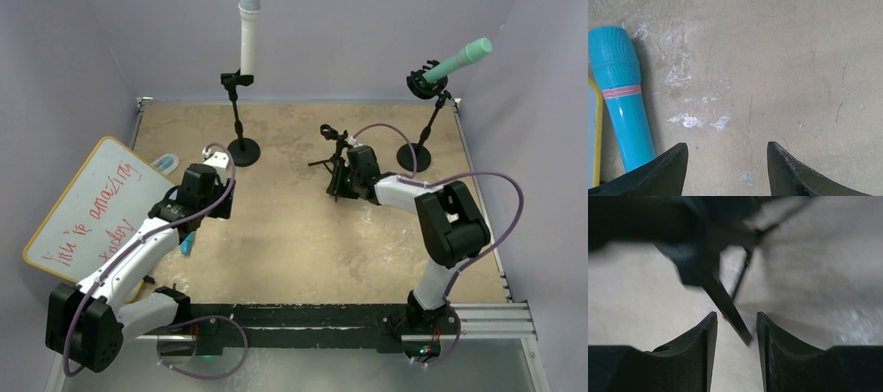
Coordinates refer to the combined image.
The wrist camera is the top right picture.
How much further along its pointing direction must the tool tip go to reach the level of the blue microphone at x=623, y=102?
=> 7.4 centimeters
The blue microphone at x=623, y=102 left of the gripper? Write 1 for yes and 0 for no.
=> 1
